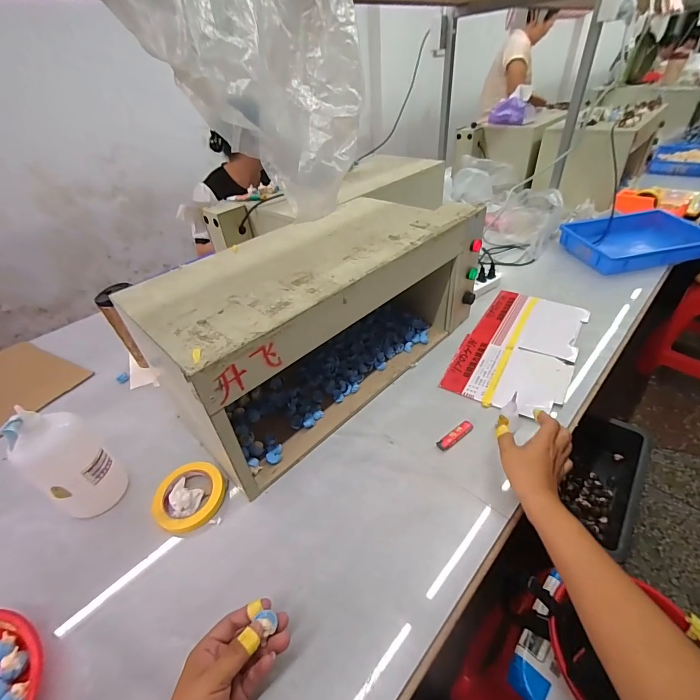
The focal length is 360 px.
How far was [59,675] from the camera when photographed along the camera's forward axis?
406 millimetres

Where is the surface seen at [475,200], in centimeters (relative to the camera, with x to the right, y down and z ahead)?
(47.0, -56.4, 133.6)

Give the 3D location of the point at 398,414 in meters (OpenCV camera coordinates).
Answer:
(0.092, 0.122, 0.676)

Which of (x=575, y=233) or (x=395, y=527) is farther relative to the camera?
(x=575, y=233)

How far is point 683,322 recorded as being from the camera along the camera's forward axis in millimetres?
1514

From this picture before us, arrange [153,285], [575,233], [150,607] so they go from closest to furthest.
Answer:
[150,607]
[153,285]
[575,233]

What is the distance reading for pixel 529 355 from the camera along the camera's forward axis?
769 millimetres

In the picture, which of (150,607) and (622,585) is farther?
(150,607)

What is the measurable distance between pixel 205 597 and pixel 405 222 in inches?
27.23

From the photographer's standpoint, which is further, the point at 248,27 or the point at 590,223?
the point at 590,223

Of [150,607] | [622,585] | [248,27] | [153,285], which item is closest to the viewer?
[248,27]

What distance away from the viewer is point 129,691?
0.401 meters

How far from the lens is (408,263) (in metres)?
0.616

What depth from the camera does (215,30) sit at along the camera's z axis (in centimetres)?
31.7

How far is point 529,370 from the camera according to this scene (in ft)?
2.418

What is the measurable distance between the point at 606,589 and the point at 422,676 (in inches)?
9.04

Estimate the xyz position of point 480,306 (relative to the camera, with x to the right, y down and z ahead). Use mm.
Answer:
(340, -112, 928)

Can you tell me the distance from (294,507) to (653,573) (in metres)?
1.183

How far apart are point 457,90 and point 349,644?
287.3cm

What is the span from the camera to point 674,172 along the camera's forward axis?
154.1 cm

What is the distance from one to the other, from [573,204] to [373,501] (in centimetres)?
132.5

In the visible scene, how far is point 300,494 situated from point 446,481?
23.6 centimetres

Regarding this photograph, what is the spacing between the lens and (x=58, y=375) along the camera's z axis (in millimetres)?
1107
